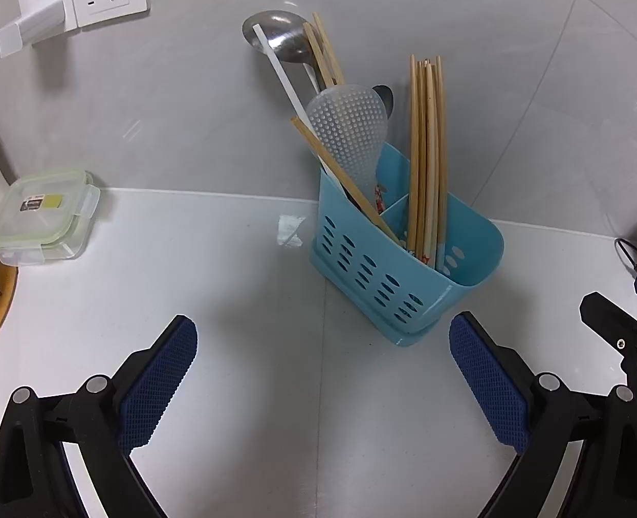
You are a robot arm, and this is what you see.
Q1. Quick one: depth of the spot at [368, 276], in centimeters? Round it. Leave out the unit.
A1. 28

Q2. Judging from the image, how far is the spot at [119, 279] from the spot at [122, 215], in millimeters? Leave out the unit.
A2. 98

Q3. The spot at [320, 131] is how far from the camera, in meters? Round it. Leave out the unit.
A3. 0.22

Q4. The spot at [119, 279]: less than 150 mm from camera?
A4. No

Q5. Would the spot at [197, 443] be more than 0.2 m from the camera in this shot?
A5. Yes

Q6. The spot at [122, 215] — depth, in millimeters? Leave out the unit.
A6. 360

